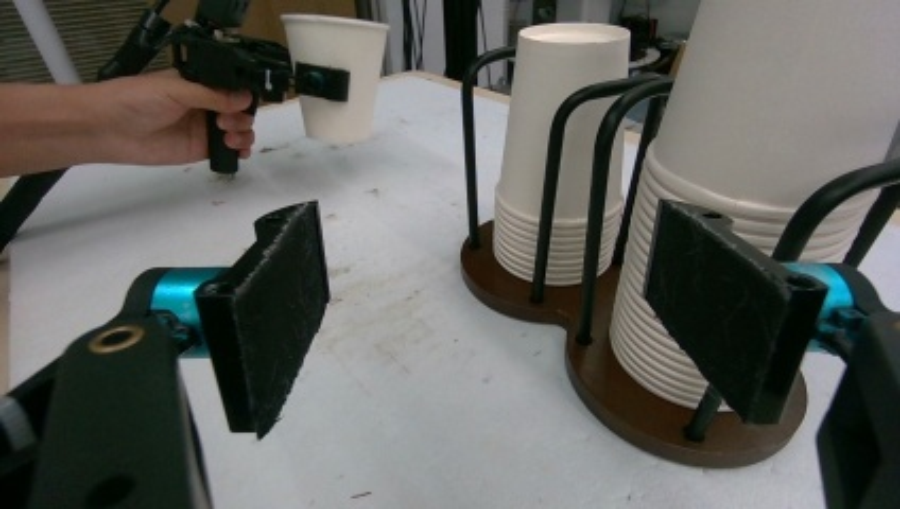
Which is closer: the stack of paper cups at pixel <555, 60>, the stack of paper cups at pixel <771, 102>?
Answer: the stack of paper cups at pixel <771, 102>
